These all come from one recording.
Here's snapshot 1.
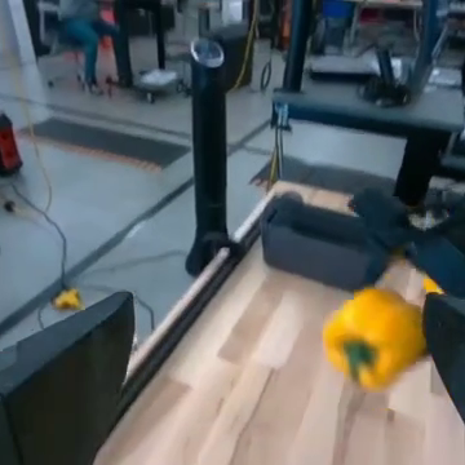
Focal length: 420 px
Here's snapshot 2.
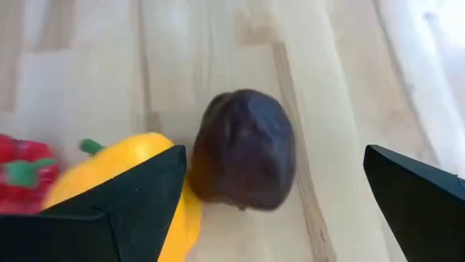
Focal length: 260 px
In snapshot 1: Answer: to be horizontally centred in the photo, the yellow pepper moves left.
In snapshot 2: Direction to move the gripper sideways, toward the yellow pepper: left.
